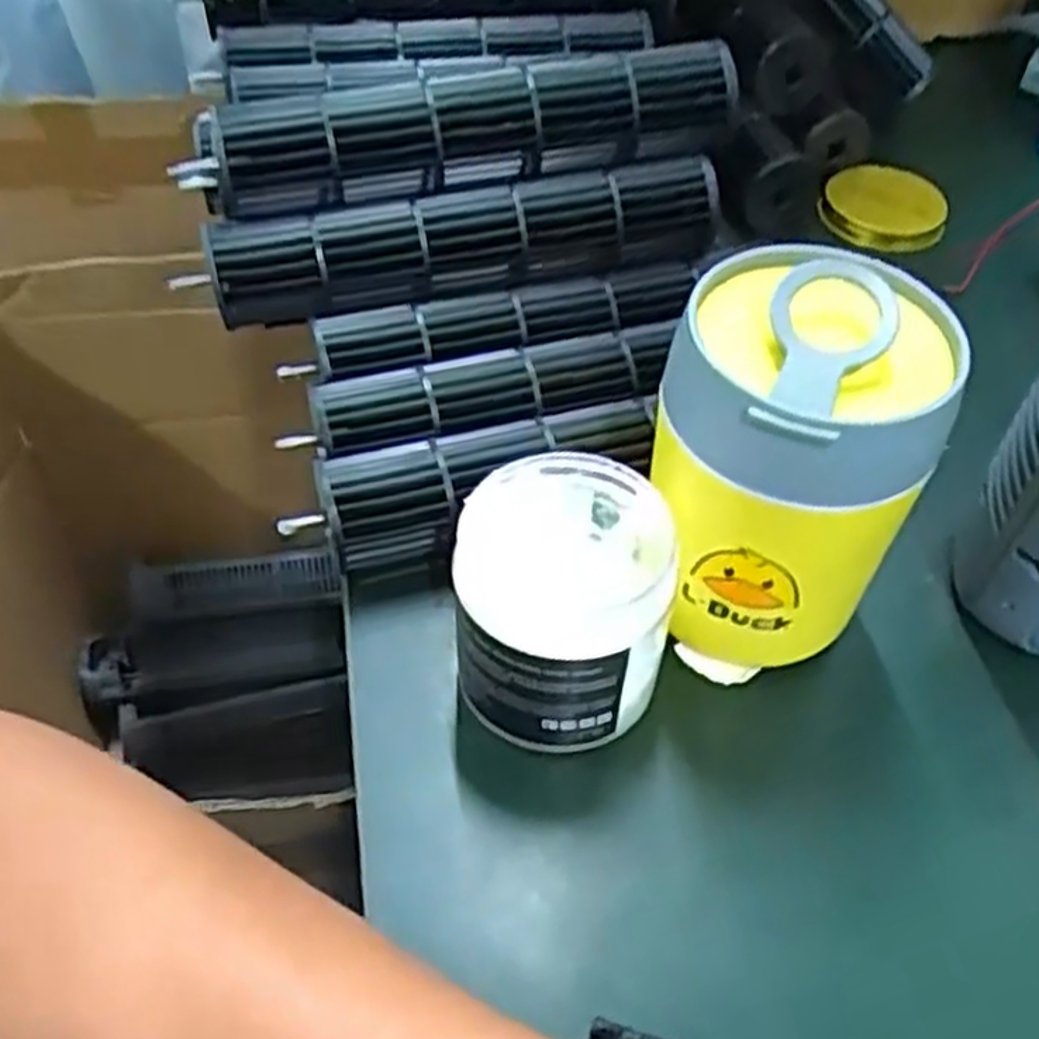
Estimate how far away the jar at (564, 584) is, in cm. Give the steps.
Endpoints: (564, 451), (564, 753)
Physical span: about 10.5 cm
Apparent span = 753 - 451 = 302 px
Focal length: about 1010 px
Distance from the camera = focal length * physical span / apparent span = 1010 * 10.5 / 302 = 35.1 cm
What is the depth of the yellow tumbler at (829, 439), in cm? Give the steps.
Endpoints: (856, 253), (713, 683)
Physical span: about 16.2 cm
Apparent span = sqrt((856 - 713)^2 + (683 - 253)^2) = 453 px
Distance from the camera = focal length * physical span / apparent span = 1010 * 16.2 / 453 = 36.1 cm
